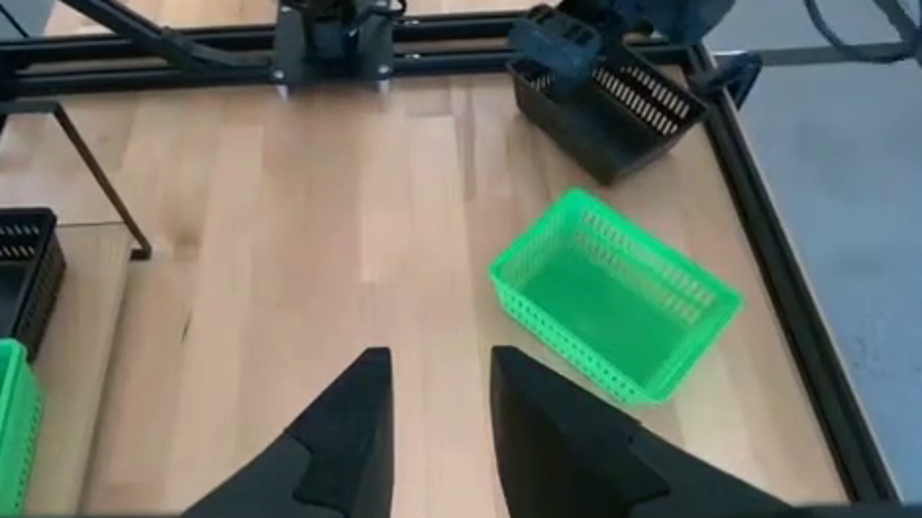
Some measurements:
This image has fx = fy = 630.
In order to align with the green basket @ column 607, row 293, should the arm translate left or right? Reply in plain English. Hmm, right.
Tell me the along-axis distance from the gripper's tips to the green basket @ column 607, row 293. Reply in plain English. Roughly 37.3 centimeters.
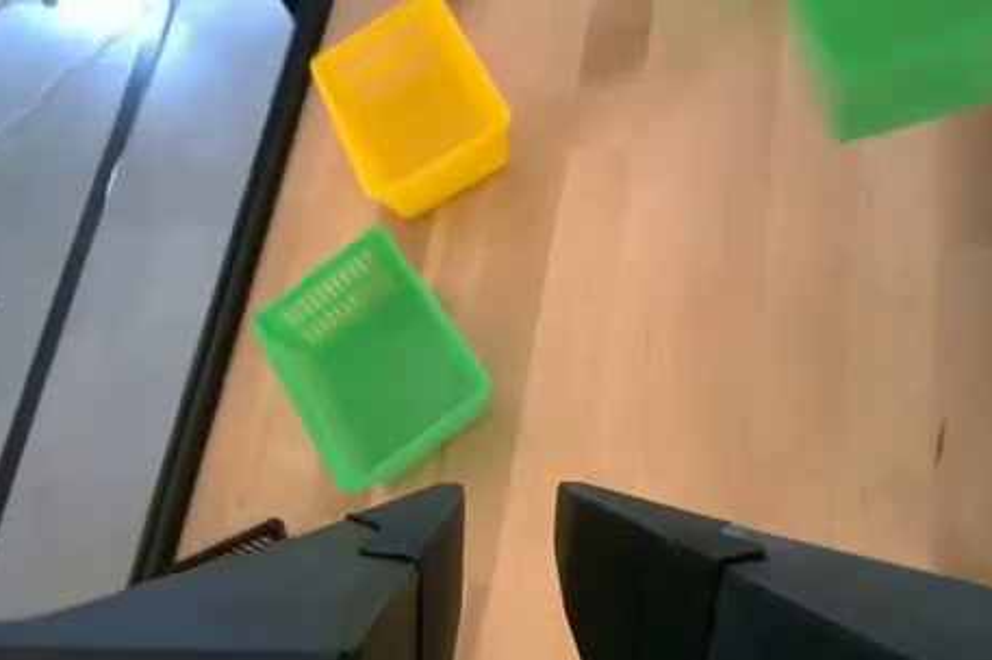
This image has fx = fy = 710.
In order to align with the green basket @ column 380, row 372, should the arm translate left or right? Reply in plain English. Hmm, left.
Tell me the along-axis distance from the gripper's tips to the green basket @ column 380, row 372. Reply in plain English. Roughly 38.0 centimeters.
